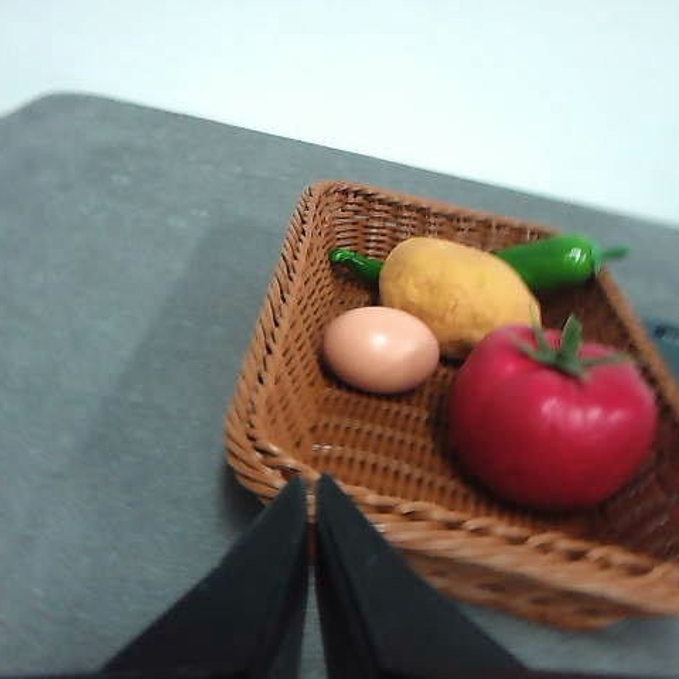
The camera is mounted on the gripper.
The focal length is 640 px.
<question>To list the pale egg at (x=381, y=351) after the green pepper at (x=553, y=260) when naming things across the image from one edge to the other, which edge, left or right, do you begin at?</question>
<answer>right</answer>
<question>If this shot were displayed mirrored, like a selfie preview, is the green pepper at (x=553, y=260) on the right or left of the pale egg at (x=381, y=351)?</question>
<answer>left</answer>
